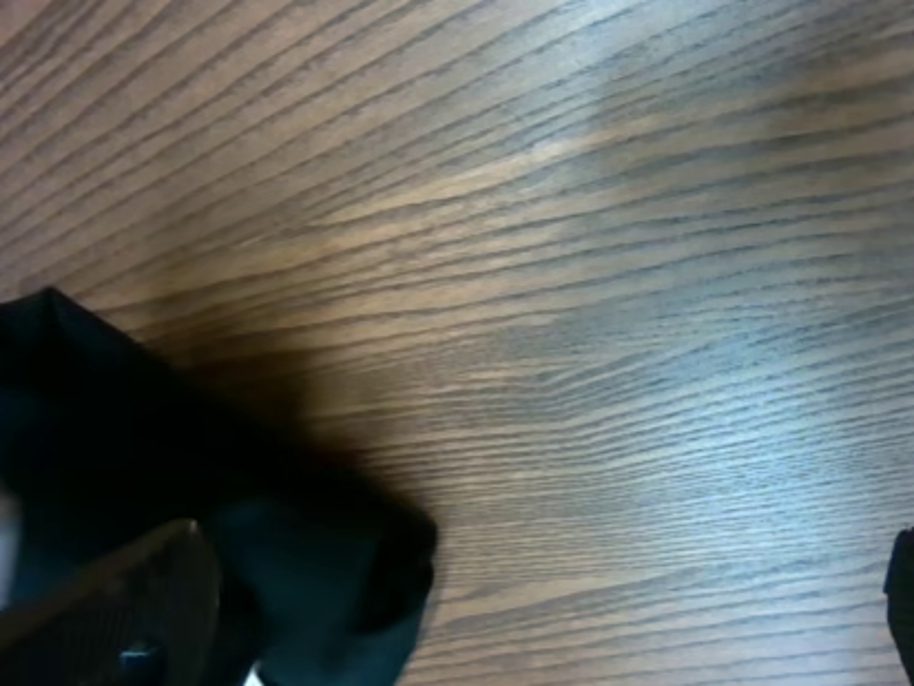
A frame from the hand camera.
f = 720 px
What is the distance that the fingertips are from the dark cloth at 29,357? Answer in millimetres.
250

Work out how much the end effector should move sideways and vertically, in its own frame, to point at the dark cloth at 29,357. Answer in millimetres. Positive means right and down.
[-190, 56]

